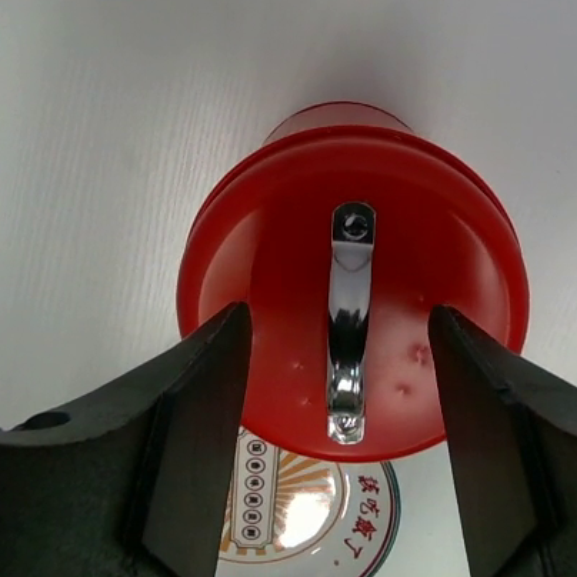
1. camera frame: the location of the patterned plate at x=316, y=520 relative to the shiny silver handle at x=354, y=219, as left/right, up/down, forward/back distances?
Left: 2.5 centimeters; down: 19.4 centimeters; forward: 23.0 centimeters
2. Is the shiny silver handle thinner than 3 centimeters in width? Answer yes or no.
Yes
